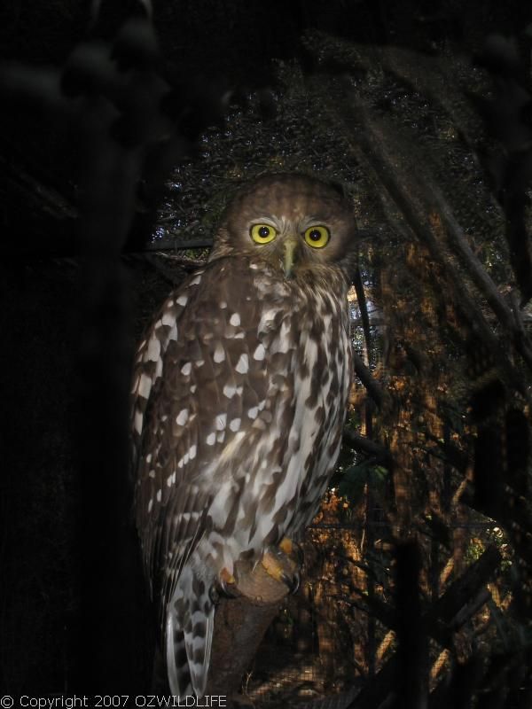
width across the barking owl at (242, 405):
151 mm
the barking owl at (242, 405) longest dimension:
375 mm
